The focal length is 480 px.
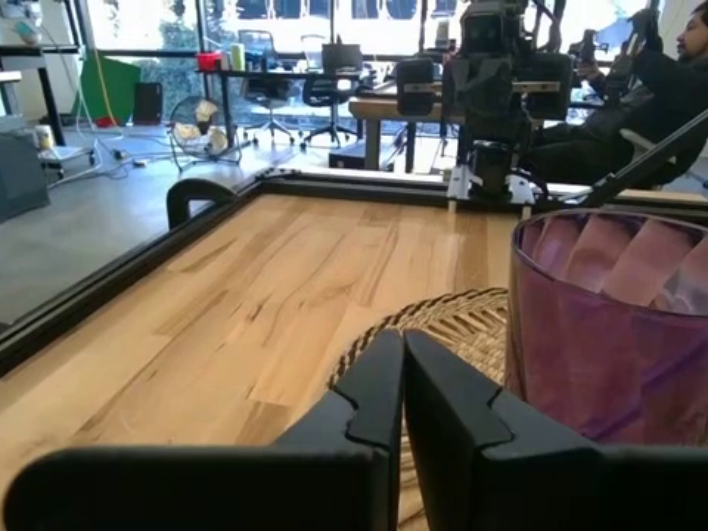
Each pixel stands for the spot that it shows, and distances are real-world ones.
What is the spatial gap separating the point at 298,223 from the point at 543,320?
544 millimetres

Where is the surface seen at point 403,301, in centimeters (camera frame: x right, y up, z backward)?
(4.9, -3.6, -47.6)

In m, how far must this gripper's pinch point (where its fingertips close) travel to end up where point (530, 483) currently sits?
0.07

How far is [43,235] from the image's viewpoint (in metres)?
3.08

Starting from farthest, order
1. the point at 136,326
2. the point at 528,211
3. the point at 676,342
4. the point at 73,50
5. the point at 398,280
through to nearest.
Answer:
1. the point at 73,50
2. the point at 528,211
3. the point at 398,280
4. the point at 136,326
5. the point at 676,342

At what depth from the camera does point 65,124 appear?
494.4 centimetres

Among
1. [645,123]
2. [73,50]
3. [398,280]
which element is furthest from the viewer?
[73,50]

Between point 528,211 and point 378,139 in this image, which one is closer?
point 528,211

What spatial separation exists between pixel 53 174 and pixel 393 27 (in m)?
3.33

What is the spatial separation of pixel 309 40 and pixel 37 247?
10.178 feet

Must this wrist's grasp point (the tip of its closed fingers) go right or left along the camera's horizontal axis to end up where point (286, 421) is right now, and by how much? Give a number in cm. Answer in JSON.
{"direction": "left", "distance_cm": 5.7}

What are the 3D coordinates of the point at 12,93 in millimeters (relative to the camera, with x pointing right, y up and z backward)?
(-2532, 1275, -3553)

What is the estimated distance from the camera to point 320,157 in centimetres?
454.5

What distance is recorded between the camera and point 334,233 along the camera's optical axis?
2.118 ft

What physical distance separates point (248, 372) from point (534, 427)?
0.33 meters

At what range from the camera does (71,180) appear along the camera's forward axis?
4.19 m

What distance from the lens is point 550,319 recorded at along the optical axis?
0.521ft

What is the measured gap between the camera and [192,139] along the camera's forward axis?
4.82 metres

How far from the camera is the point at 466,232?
2.132 ft

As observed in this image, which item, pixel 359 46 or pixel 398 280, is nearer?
pixel 398 280

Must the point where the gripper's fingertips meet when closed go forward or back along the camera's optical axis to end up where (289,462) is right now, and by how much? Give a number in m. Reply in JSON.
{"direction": "back", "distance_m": 0.075}

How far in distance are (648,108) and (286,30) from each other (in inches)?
144.06

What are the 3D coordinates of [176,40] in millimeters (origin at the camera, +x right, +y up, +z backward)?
(-1809, 2291, -4878)

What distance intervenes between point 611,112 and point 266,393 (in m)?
2.33

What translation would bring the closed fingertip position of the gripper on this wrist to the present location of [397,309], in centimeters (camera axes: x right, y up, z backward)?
(3.1, -2.2, -35.4)

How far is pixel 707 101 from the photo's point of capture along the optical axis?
1851 mm
